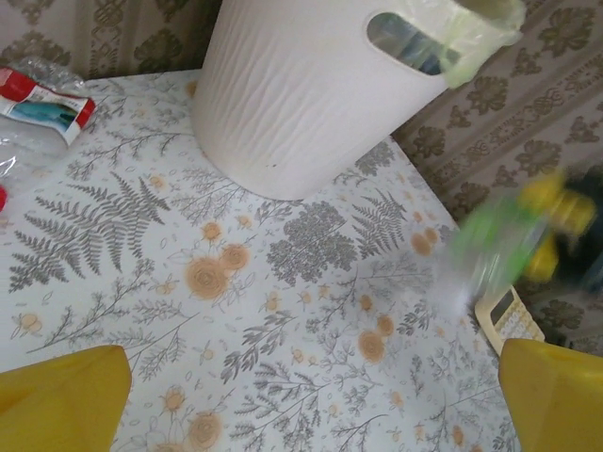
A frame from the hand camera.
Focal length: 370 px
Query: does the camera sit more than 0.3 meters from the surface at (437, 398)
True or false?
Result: true
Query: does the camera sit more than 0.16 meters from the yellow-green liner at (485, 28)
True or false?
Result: true
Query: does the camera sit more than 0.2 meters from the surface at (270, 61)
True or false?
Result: true
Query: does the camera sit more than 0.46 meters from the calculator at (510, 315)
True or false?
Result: true
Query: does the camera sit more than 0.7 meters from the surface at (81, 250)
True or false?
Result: false
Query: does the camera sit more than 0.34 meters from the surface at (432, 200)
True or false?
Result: true
